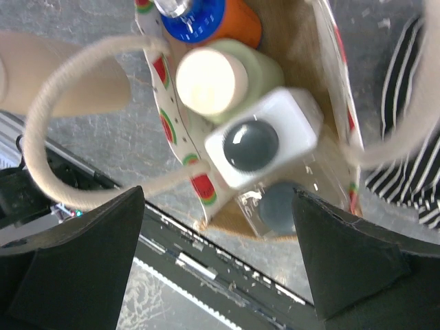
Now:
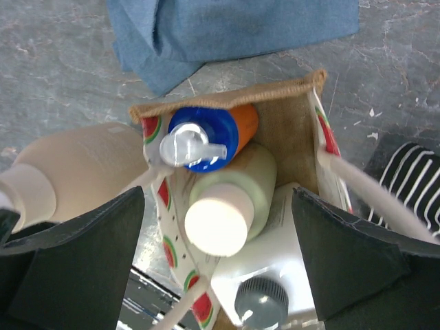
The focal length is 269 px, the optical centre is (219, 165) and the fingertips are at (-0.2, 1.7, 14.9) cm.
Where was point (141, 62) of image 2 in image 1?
out of view
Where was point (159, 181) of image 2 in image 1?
[153, 52]
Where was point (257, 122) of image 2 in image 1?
[259, 27]
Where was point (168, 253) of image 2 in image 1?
[164, 128]
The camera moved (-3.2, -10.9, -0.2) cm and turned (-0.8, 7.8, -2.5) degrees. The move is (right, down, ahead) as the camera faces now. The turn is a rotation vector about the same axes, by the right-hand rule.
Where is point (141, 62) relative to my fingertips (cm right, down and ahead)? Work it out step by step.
Same point in image 1: out of view, so can't triangulate
Depth ≈ 31.0 cm
Right of the camera ≈ -9.1 cm
Down from the camera ≈ -12.0 cm
From the fingertips = (right, down, depth) − fingertips = (-9.1, -12.0, 31.0) − (-0.2, 1.7, 14.9) = (-8.9, -13.7, 16.1) cm
Between the fingers? no
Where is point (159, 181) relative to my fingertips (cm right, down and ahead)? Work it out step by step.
Same point in image 1: (153, 52)
Lens distortion: small
Corrected for the turn = (153, 52) rotated by (0.8, -7.8, 2.5) degrees = (117, 39)
Shift in y = 39 − 181 = -142 px
Pixels from centre = 39 − 165 = -126 px
Depth = (focal length × move down − pixels from centre × move ahead) / shift = (269 × (-10.9) − (-126) × (-0.2)) / (-142) = (-2932.1 − 25.2) / (-142) = -2957.3 / (-142) = 20.8 cm
Right of the camera = (x − centre x) × depth / focal length = (159 − 219) × 20.8 / 269 = -4.6 cm
Down from the camera = (y − centre y) × depth / focal length = (181 − 165) × 20.8 / 269 = 1.2 cm
From the fingertips = (right, down, depth) − fingertips = (-4.6, 1.2, 20.8) − (-0.2, 1.7, 14.9) = (-4.4, -0.5, 5.9) cm
Between the fingers? no
